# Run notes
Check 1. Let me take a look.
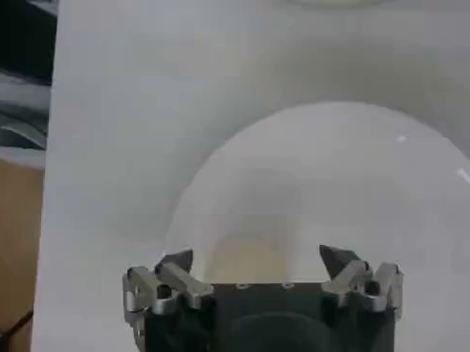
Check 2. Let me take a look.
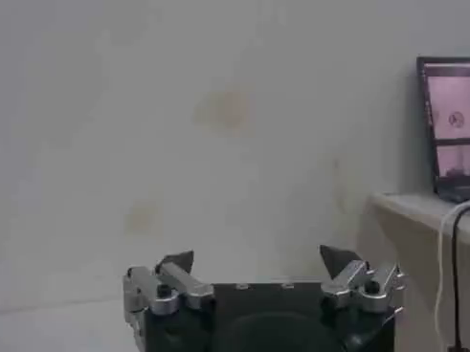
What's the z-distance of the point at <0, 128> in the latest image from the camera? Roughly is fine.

0.49m

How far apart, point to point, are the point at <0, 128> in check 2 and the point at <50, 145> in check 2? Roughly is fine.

0.07m

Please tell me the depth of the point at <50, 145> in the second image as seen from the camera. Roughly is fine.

0.50m

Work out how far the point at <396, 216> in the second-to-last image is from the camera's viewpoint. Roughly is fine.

0.29m

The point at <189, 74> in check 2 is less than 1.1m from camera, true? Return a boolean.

true

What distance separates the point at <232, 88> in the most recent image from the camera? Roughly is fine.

0.54m

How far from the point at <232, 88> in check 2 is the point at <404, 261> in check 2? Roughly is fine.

0.53m

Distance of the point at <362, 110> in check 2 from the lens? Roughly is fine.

0.60m

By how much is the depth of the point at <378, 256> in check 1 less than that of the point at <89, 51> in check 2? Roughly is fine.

0.20m

